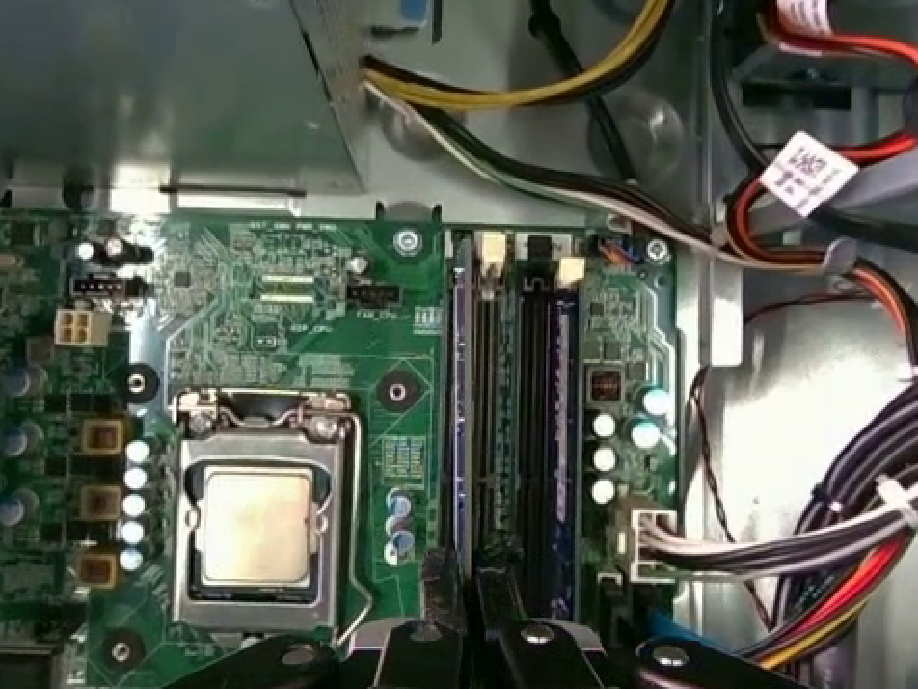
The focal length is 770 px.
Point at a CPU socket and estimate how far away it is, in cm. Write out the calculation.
Position in the image: (261, 525)
Edges: (177, 509), (347, 511)
Size in the image = √((347 - 177)² + (511 - 509)²) = 170 px
True size ≈ 4.7 cm
Depth = focal length × true size / size in the image = 770 × 4.7 / 170 = 21.3 cm
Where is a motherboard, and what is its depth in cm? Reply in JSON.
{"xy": [124, 448], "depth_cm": 21.6}
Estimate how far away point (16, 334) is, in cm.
22.2
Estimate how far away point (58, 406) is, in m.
0.219
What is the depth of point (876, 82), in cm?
22.9
